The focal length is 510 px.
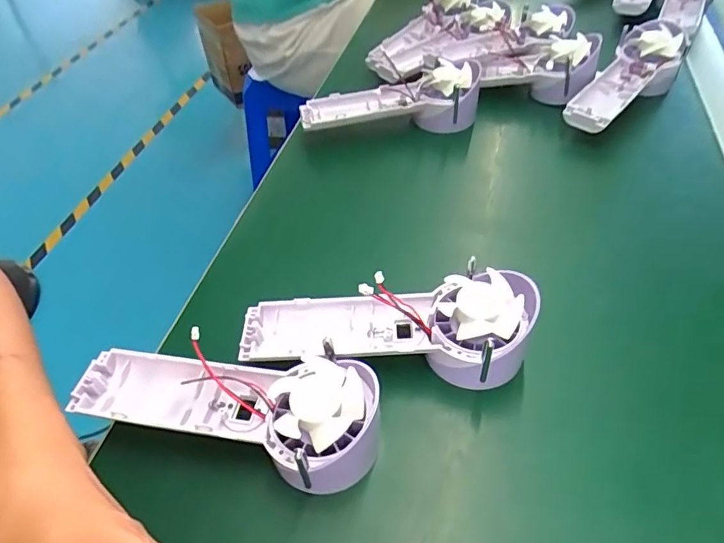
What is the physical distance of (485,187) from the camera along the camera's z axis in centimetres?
43.7

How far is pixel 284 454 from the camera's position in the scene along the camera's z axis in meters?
0.256

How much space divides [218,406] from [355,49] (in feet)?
2.303

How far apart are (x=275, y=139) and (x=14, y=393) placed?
4.791 ft

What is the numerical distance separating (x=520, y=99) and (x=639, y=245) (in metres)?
0.222

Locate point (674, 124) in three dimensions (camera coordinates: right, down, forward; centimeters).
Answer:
(30.4, -14.3, 49.7)

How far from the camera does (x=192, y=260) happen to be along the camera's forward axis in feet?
7.263

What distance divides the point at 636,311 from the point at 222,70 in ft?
4.536

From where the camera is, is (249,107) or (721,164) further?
(249,107)

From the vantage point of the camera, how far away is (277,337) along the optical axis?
0.323 meters

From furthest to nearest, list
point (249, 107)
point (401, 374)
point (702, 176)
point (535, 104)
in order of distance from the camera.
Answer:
point (249, 107) > point (535, 104) > point (702, 176) > point (401, 374)

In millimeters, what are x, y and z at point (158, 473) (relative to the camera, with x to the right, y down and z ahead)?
(-116, 115, 291)

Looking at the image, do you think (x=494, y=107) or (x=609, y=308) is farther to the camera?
(x=494, y=107)

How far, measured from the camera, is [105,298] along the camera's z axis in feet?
7.573

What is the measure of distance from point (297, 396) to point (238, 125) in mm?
1831

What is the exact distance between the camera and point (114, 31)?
7.457ft

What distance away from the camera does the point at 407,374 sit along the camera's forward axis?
323 mm

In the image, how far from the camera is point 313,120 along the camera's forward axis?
47.5 cm

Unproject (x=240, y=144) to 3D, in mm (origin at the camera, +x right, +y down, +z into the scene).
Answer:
(-460, -482, 1939)

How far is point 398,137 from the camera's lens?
50.3 cm

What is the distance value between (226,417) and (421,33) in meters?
0.468

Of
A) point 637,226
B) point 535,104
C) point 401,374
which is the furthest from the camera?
point 535,104

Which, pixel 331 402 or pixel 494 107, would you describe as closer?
pixel 331 402
